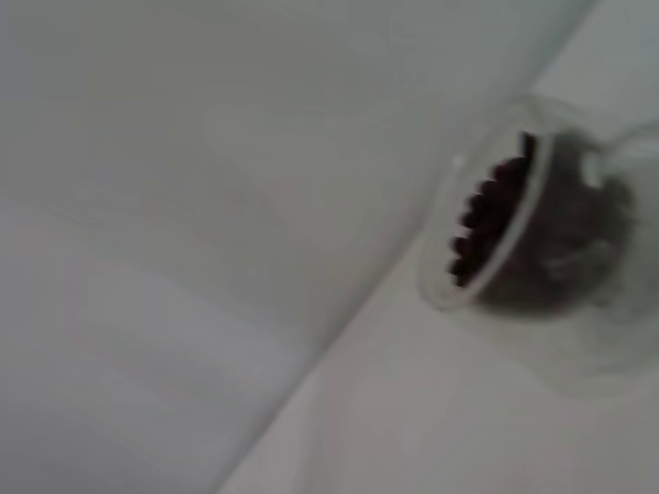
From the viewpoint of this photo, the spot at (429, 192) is 0.573m away.
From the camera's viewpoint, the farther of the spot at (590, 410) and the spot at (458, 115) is the spot at (458, 115).
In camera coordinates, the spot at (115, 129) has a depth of 0.561m.
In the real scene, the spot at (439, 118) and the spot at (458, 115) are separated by 0.014m, point to point.
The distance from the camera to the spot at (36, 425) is 0.810m.
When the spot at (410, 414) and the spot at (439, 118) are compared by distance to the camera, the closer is the spot at (410, 414).
